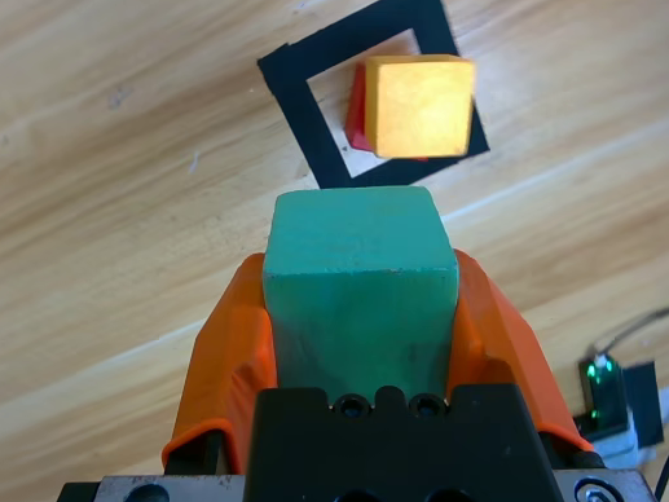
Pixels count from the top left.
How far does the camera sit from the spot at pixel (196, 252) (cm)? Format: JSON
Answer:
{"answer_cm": 31.8}
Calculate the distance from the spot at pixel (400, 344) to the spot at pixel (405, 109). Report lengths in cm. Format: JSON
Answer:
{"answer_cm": 12.2}
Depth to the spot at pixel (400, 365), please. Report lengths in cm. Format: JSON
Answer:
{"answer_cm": 12.0}
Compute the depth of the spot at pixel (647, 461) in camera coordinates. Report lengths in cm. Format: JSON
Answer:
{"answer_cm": 42.2}
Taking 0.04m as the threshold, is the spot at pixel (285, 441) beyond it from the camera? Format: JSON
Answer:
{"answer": true}
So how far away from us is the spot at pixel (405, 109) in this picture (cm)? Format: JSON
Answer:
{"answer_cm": 20.8}
